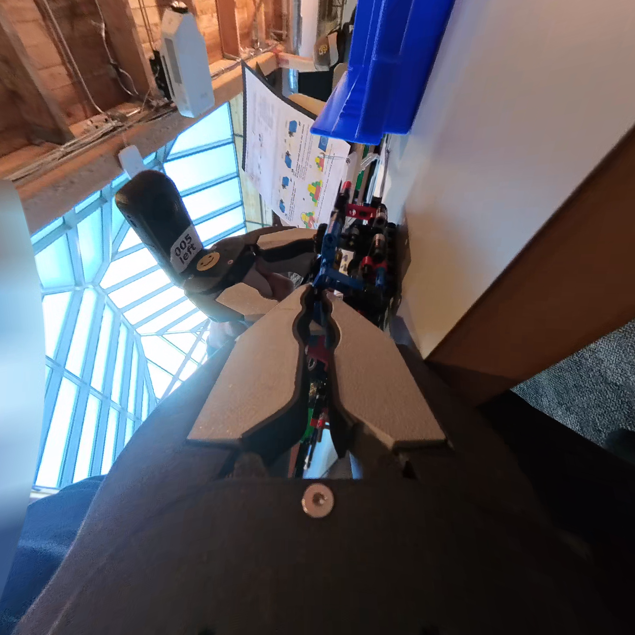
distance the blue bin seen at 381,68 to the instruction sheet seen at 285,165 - 542 mm.
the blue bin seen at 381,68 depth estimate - 225 mm.
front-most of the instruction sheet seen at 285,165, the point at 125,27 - The instruction sheet seen at 285,165.
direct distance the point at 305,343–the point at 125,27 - 4120 mm.
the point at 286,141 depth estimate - 668 mm.
